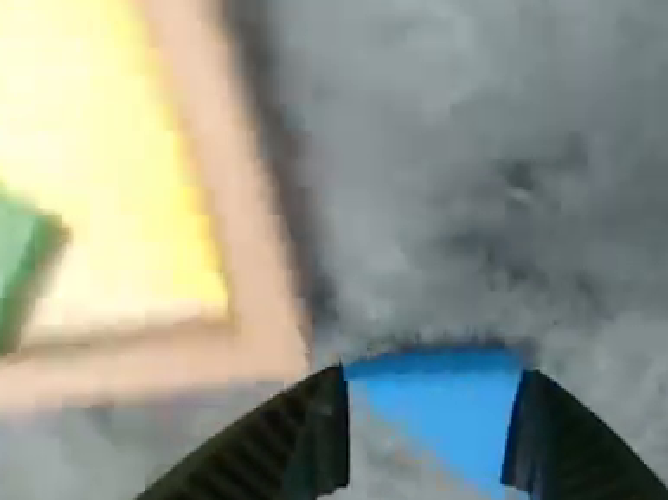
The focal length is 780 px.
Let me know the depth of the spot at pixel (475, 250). 0.135 m
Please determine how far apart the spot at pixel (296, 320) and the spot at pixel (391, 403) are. 0.023 m
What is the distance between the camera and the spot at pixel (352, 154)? 0.130 m
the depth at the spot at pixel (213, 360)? 0.139 m
